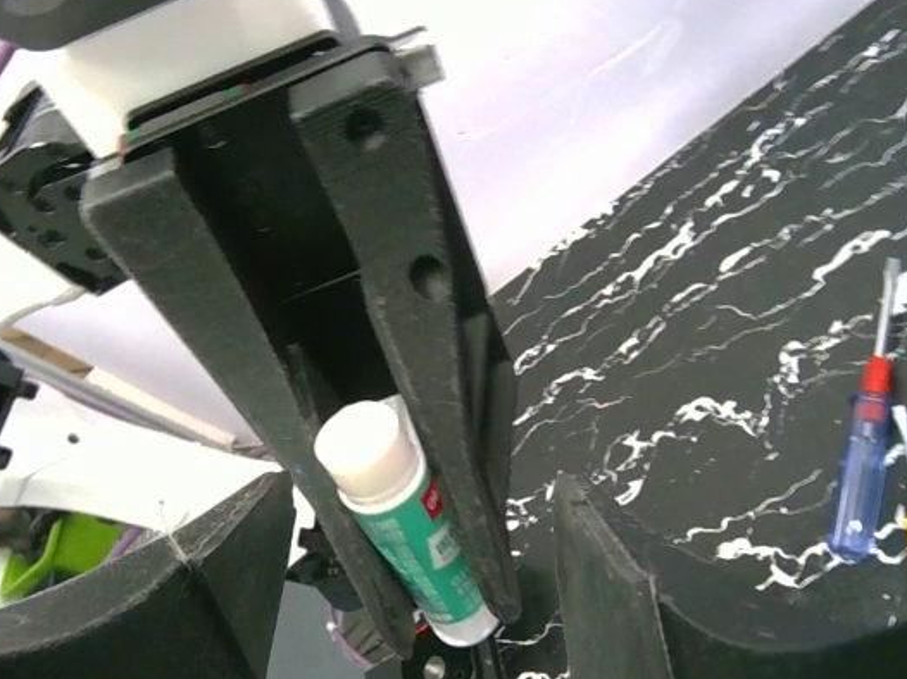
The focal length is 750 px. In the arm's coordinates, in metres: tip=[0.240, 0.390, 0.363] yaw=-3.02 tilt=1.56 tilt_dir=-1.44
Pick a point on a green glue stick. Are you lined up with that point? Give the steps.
Green glue stick: pixel (368, 450)
Spot straight below the gripper: (418, 487)
Error right in the image ≈ -0.004 m
Error up in the image ≈ 0.006 m
Image right, in the arm's axes = (cos(yaw), sin(yaw)) = (cos(-3.02), sin(-3.02)) = (-0.993, -0.121)
Image up, in the arm's axes = (-sin(yaw), cos(yaw)) = (0.121, -0.993)
Move = error right * image right + error up * image up = -0.004 * (-0.993, -0.121) + 0.006 * (0.121, -0.993) = (0.005, -0.005) m
New position = tip + move = (0.240, 0.390) + (0.005, -0.005) = (0.245, 0.385) m
Length of the move = sqrt(0.005^2 + (-0.005)^2) = 0.007 m
Lined up (within 0.02 m)? 0.007 < 0.02, so yes
